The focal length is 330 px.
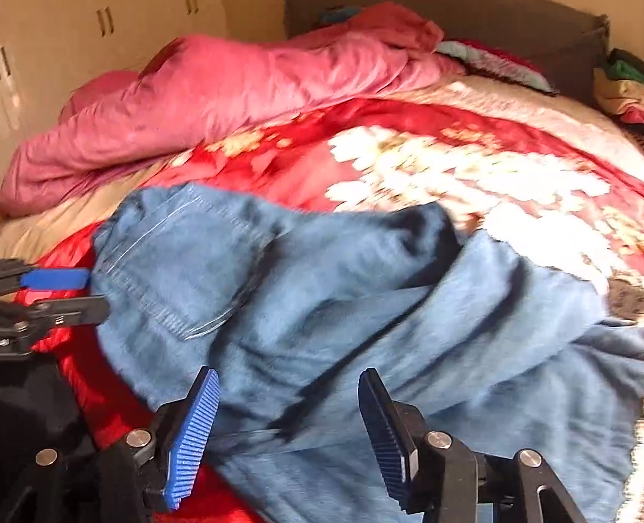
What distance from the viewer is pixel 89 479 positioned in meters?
0.05

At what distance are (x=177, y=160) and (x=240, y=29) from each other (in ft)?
8.88

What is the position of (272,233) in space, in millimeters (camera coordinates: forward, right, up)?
(245, -37, 21)

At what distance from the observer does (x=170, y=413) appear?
8.1 centimetres

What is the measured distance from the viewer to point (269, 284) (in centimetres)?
19.6

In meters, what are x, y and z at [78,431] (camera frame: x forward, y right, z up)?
(0.189, -0.203, -0.139)

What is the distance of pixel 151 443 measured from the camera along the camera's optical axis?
65 millimetres

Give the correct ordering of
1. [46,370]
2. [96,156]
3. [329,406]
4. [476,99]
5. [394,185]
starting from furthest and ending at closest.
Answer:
[476,99], [96,156], [394,185], [46,370], [329,406]

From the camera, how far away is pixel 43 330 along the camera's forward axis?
5.13 inches

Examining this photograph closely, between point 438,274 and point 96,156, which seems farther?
point 96,156

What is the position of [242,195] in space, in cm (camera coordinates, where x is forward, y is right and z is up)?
(27.8, -6.9, 5.9)

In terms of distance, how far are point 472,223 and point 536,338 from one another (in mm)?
144

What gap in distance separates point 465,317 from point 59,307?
0.24 meters

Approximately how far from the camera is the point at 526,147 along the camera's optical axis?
0.45m

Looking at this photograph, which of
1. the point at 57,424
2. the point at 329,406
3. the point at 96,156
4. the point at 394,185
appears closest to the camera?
the point at 329,406

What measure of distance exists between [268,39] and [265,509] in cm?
285.2

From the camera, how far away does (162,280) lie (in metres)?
0.20

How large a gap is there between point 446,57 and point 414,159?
1.32 m

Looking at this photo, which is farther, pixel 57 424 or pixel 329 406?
pixel 57 424

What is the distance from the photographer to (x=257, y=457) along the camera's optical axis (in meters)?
0.14

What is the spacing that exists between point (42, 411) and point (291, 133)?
49.3 cm

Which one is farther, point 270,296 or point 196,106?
point 196,106

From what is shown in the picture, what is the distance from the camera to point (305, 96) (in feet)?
2.00
